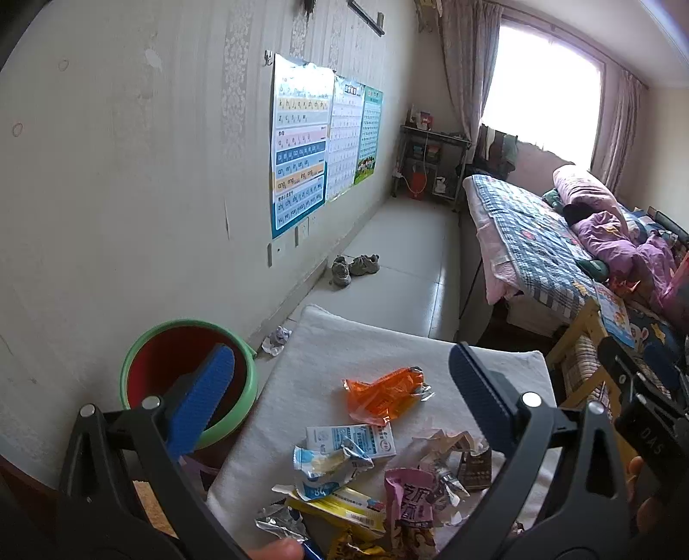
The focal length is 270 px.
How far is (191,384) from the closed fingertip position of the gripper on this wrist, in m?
0.076

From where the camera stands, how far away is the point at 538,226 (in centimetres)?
105.8

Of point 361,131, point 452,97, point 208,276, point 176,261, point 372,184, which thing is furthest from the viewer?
point 452,97

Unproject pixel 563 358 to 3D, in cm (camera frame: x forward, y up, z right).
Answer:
(56.9, -26.7, 67.8)

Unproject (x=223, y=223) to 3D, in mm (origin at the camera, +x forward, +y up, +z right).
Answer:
(604, 119, -297)

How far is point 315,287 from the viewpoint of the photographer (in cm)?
127.6

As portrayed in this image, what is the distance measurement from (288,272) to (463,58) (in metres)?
2.625

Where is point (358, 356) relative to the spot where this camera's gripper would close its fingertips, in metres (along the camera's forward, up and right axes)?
(0.308, -0.110, 0.025)

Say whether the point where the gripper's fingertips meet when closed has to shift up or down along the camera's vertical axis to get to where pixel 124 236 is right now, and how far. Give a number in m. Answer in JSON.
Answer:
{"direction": "up", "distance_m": 0.096}

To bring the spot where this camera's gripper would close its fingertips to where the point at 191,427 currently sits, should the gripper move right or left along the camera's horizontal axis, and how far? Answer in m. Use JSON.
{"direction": "left", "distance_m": 0.052}

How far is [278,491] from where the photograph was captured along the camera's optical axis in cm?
20.7

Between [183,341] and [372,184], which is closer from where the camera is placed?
[183,341]

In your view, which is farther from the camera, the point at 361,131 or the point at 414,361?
the point at 361,131

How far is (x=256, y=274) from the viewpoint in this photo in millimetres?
817

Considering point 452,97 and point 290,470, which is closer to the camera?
point 290,470

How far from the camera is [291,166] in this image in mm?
811

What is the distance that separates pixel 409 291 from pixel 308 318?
91.0 centimetres

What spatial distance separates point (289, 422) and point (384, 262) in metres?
1.262

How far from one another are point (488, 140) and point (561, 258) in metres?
1.984

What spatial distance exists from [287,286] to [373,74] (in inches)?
48.06

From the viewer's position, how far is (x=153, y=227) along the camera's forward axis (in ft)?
1.338

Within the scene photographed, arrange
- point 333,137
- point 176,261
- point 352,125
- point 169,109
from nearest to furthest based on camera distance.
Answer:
point 169,109
point 176,261
point 333,137
point 352,125

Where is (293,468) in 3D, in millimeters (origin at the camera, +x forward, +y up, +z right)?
(269, -256, -65)

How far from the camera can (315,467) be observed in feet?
0.776

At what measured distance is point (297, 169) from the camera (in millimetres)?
851

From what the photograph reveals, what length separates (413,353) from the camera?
449 millimetres

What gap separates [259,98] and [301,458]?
73.7 centimetres
